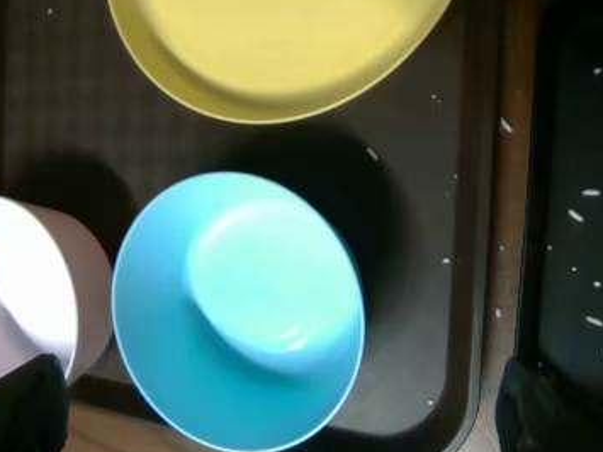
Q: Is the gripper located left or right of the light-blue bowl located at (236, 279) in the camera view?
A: Right
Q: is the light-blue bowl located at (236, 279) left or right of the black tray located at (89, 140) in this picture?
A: Right
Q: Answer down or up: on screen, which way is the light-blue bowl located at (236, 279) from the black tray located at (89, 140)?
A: Down
